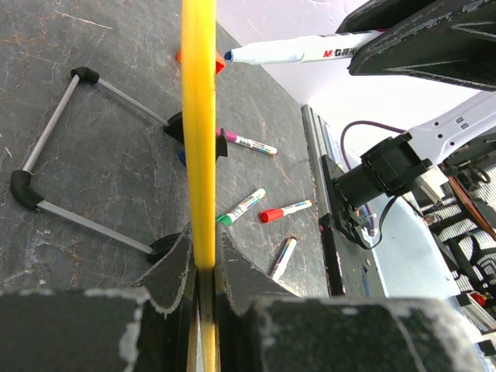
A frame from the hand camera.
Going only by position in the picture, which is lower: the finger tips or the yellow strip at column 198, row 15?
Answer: The finger tips
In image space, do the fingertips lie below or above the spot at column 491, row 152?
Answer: Below
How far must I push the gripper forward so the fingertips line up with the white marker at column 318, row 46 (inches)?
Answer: 1.8 inches
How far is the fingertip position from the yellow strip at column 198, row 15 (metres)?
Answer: 0.105 metres
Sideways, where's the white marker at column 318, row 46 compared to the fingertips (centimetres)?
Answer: Right 4.4 centimetres
